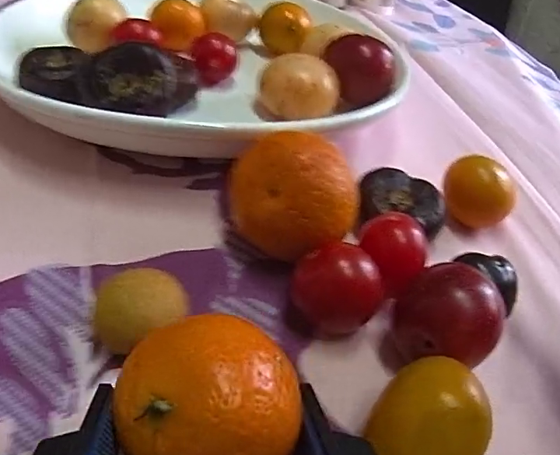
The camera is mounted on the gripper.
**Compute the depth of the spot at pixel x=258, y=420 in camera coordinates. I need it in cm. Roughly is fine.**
I'd estimate 9 centimeters.

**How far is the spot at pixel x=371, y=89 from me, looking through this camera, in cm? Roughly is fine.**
Somewhere near 25 centimeters.

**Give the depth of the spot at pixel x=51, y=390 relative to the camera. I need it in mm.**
Looks like 125 millimeters.

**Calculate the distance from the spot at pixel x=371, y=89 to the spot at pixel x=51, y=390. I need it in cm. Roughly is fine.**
Roughly 21 centimeters in a straight line.

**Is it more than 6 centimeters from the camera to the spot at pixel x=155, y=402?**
yes

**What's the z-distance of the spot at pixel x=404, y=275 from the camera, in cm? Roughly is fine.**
About 16 centimeters from the camera.

